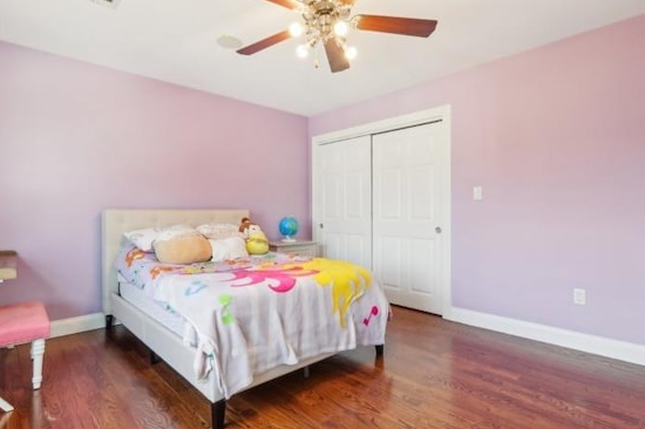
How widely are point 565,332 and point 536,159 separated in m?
1.43

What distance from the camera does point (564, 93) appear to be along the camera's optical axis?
113 inches

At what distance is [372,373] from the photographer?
234cm

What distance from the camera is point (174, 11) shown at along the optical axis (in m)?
2.40

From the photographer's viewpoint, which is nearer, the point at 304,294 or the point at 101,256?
the point at 304,294

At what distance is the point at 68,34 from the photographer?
8.80 feet

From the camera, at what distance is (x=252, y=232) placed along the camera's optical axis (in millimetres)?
3454

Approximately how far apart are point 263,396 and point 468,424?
3.71ft

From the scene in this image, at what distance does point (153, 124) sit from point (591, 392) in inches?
164

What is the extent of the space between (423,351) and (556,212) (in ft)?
5.13

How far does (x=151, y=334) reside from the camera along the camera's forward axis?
2.28 m

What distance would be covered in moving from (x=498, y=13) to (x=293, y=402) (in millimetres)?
2872

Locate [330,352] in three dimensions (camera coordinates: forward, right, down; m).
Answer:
(2.23, 0.05, 0.89)

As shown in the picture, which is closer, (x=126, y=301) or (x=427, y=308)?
(x=126, y=301)

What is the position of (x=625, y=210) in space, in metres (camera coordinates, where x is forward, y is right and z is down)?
(2.60, 2.19, -0.03)

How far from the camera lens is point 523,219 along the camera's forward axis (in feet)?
10.2

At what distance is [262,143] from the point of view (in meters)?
4.51

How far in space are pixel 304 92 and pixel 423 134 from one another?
4.64 ft

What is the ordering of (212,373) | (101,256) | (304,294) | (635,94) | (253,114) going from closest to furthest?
(212,373)
(304,294)
(635,94)
(101,256)
(253,114)

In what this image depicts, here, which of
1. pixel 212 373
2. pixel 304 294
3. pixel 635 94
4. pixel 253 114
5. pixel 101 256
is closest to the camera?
pixel 212 373

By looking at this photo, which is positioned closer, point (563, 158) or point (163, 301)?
point (163, 301)

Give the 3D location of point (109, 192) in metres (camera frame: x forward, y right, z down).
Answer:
(3.28, -2.03, -0.20)

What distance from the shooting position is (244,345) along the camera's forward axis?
1775 mm
